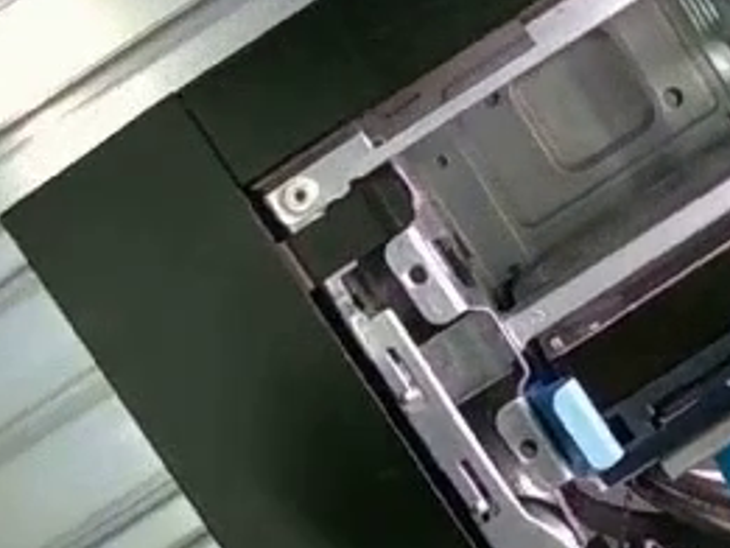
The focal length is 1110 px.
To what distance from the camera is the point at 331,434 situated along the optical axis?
0.590 feet

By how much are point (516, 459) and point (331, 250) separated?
5.1 cm

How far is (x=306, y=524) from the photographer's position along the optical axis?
181mm

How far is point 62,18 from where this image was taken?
35.7 centimetres

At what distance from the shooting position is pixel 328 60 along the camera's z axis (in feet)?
0.572

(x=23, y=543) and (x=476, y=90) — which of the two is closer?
(x=476, y=90)

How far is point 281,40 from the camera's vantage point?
175mm

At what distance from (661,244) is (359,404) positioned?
60 millimetres

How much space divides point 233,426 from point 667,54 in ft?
0.699

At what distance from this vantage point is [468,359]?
0.652ft

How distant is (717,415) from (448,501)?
5.7cm

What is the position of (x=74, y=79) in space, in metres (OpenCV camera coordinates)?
(-0.091, -0.061, 0.359)

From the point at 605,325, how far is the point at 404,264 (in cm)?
3.8

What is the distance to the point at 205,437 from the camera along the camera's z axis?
0.597ft

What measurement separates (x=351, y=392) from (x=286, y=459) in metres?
0.015

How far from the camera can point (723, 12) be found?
332 mm

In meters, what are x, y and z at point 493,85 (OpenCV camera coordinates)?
(0.021, -0.031, 0.179)

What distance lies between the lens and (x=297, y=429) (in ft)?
0.591

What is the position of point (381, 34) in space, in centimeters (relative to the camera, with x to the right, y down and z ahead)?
(0.3, -3.7, 17.3)

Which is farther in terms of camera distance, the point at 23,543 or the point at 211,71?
the point at 23,543

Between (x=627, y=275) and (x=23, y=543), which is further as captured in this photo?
(x=23, y=543)
